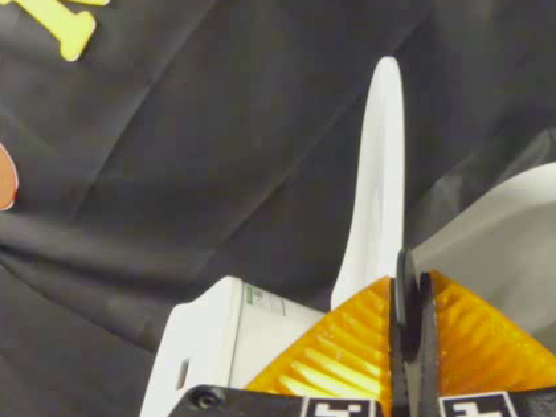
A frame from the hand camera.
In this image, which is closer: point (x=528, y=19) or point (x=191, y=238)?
point (x=528, y=19)

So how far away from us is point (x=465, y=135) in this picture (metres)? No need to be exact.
1.03

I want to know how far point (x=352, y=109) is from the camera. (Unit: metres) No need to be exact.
0.98

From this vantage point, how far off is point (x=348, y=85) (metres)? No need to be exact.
0.94

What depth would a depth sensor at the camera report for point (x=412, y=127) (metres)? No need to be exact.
1.03

